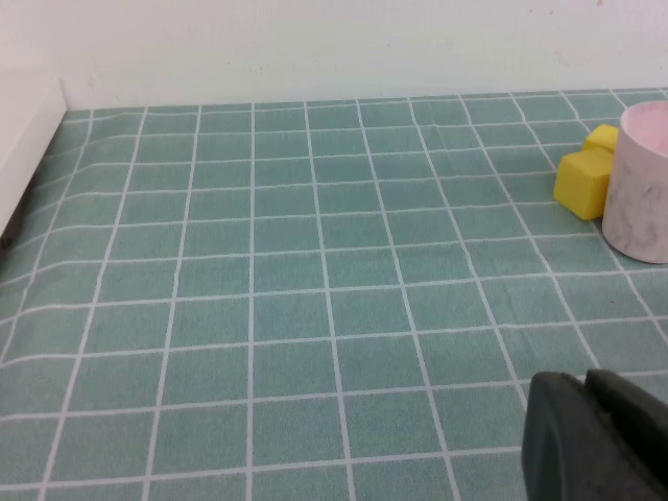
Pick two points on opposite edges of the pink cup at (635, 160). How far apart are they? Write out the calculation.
Real size ≈ 10.0 cm
Opposite edges: (635, 104), (635, 258)
Size in pixels = 258 - 104 = 154 px
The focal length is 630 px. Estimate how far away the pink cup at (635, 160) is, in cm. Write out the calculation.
Depth = focal length × real size / size in pixels = 630 × 10.0 / 154 = 40.9 cm
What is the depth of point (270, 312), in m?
0.40
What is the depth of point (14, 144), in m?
0.48
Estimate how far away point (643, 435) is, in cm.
9.3
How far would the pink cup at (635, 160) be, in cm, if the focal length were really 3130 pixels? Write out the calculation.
Depth = focal length × real size / size in pixels = 3130 × 10.0 / 154 = 203.2 cm
